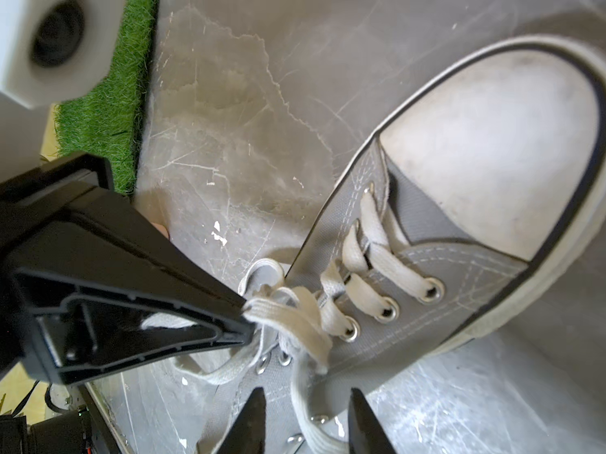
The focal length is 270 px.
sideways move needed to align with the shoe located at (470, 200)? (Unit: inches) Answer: Right 2.1 in
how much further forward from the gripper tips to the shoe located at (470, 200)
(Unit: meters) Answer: 0.024 m
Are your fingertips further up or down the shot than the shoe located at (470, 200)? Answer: Down
